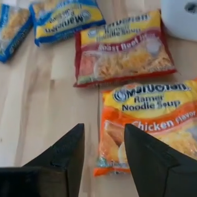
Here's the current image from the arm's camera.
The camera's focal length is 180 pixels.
In the camera's picture, would you move the gripper up or down to point at the red packet @ <122, 50>? -> up
How far sideways must you move the gripper to be aligned with the red packet @ <122, 50>? -> 0.038 meters to the right
How deep is the red packet @ <122, 50> relative to the fingertips, in the gripper's pointing direction? -> approximately 0.166 meters
How much left-right adjustment before the fingers are lined up with the orange noodle packet @ <161, 126>? -> 0.070 meters to the right
What is the depth gap between the gripper fingertips and the orange noodle packet @ <161, 126>, along the approach direction only? -> approximately 0.078 meters
